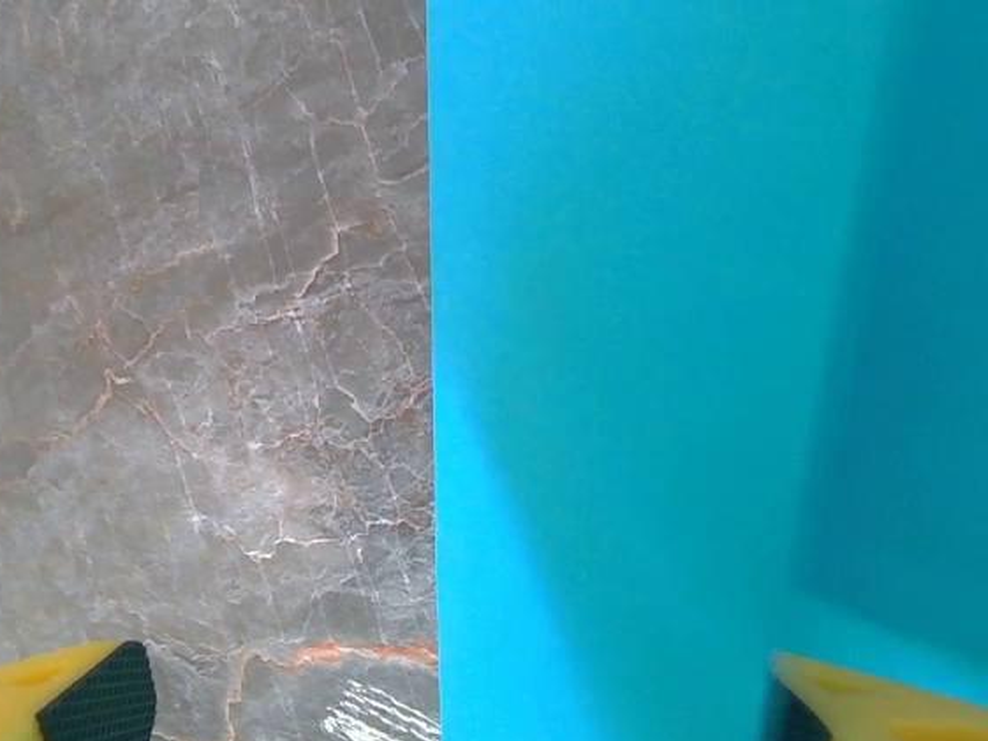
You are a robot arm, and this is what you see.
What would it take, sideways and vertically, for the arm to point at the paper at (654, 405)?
Right: 0.037 m, then up: 0.024 m.

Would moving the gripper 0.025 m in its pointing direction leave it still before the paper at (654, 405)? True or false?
True.

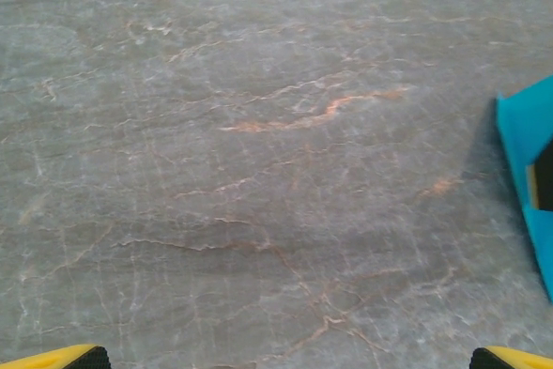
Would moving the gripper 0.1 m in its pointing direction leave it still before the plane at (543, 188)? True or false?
True.

